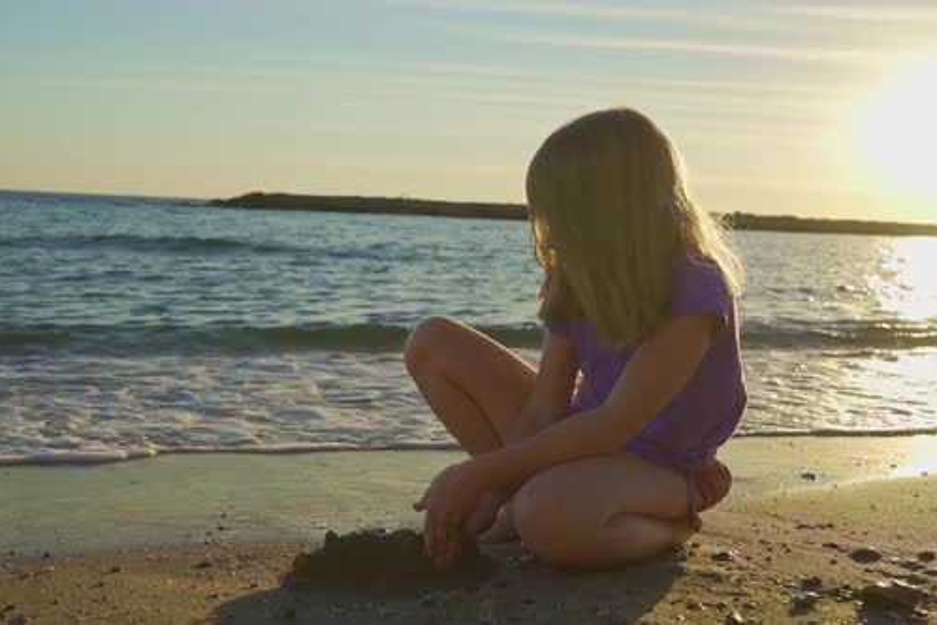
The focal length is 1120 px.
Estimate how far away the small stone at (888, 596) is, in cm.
240.4
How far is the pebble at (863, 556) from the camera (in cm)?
285.0
